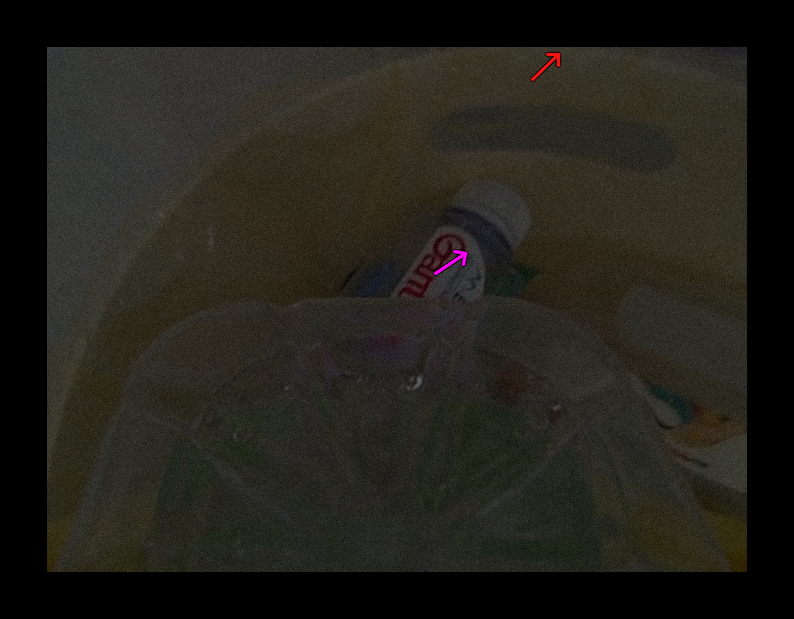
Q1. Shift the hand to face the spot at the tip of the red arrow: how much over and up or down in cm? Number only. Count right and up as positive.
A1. [5.5, 4.7]

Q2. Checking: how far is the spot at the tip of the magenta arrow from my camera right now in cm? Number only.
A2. 22.4

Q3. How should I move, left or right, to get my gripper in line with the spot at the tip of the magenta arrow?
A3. right

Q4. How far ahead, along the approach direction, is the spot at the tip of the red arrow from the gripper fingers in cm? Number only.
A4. 13.7

